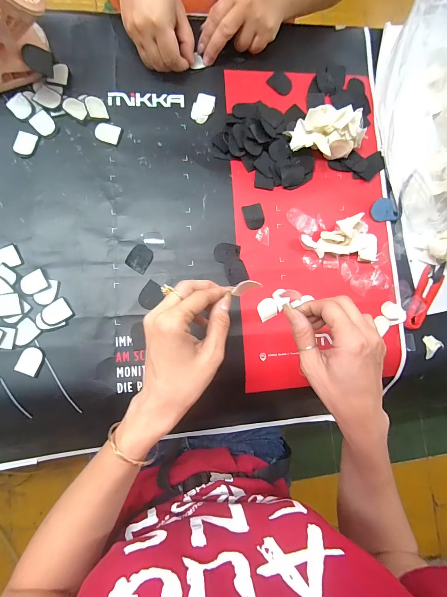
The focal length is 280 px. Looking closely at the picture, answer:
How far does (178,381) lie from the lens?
0.233 m

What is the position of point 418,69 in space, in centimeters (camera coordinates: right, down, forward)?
(27.9, -32.6, 40.4)

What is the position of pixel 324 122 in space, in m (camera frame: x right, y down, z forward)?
(0.131, -0.228, 0.367)

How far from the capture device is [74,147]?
360mm

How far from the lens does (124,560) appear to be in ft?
0.674

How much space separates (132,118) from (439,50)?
439mm

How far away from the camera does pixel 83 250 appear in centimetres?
34.7

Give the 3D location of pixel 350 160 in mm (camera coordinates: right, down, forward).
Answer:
(180, -196, 402)

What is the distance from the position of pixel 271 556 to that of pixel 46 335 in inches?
12.35

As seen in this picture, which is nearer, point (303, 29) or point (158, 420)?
point (158, 420)

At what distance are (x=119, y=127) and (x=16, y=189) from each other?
15.1 cm

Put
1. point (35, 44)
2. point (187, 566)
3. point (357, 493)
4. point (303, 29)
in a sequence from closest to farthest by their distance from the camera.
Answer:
point (187, 566), point (357, 493), point (35, 44), point (303, 29)

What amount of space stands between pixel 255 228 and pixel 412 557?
40.0 centimetres

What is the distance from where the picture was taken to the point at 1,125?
1.141 ft

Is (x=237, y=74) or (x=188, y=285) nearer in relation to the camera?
(x=188, y=285)

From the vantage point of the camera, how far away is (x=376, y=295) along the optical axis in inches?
15.50

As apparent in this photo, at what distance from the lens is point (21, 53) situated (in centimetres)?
33.1

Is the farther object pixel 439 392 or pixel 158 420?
pixel 439 392

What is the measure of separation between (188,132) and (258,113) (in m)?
0.099

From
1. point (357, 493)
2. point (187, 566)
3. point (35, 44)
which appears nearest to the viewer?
point (187, 566)

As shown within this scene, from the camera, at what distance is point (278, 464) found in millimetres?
427

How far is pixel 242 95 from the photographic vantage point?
1.297ft

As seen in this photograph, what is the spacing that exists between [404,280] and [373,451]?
0.246m
